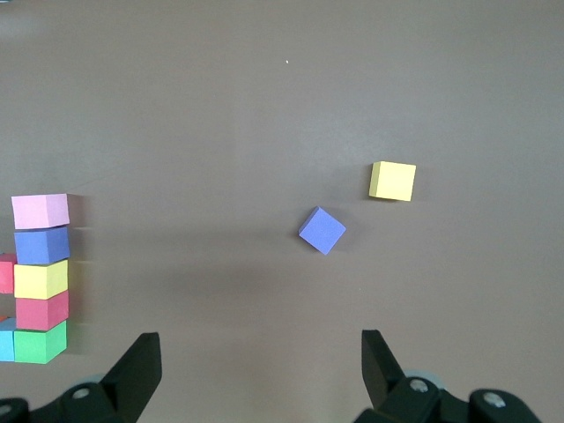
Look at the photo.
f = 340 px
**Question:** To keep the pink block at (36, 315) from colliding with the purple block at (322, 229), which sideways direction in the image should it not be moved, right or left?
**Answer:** right

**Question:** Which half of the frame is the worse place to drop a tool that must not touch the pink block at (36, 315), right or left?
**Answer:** left

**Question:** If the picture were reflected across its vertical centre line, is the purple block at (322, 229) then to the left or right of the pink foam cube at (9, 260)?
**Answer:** left

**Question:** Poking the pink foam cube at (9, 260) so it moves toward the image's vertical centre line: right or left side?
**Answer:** left

